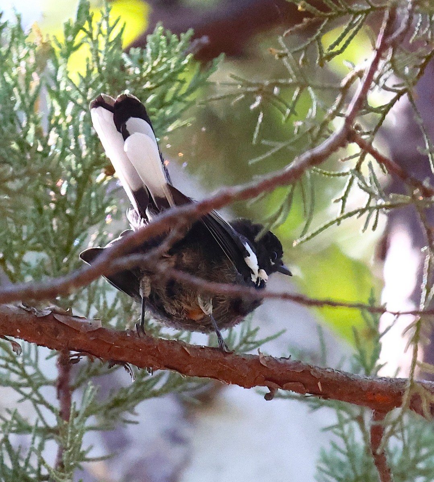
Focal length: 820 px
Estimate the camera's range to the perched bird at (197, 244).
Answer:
34.9 centimeters
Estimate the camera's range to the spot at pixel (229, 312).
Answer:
36.7 centimeters
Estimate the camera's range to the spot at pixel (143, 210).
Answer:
34.5 centimeters
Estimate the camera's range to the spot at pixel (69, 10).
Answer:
52.2 centimeters
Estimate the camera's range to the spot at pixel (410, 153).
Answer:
50.6 centimeters
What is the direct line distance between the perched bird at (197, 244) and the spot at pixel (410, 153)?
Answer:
21.0 centimeters
